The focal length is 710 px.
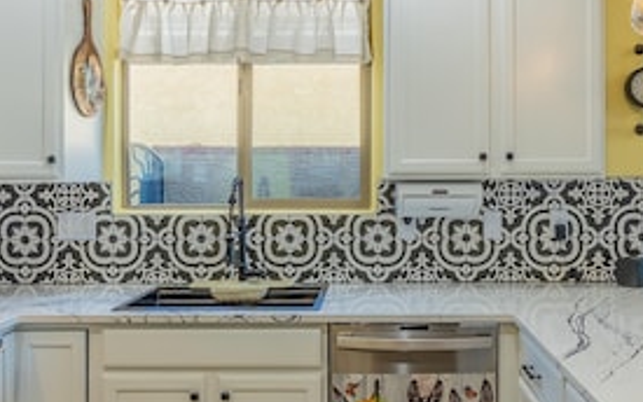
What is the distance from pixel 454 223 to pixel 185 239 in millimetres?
1226

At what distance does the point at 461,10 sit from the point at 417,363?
1433 millimetres

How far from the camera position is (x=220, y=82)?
3.34 metres

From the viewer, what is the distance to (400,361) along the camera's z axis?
257 cm

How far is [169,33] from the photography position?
3.25 meters

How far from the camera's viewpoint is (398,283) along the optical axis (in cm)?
321

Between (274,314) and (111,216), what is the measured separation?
3.57 feet

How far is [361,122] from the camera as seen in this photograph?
10.9 feet

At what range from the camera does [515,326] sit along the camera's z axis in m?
2.57

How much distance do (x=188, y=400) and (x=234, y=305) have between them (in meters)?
0.47

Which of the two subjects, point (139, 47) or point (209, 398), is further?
point (139, 47)

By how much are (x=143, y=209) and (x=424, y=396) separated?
1.56 m

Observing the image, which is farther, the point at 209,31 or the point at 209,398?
the point at 209,31

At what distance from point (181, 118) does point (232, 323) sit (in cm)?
117

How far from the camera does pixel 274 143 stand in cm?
333

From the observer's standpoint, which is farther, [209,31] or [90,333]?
[209,31]

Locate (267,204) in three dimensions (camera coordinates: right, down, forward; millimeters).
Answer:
(-245, 20, 3300)

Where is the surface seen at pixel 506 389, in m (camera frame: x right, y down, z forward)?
(0.68, 0.69, 2.58)

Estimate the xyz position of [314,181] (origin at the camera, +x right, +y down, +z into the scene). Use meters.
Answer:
(-0.03, -0.09, 3.33)

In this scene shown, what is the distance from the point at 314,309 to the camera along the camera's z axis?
2.67 metres

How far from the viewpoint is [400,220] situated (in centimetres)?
323
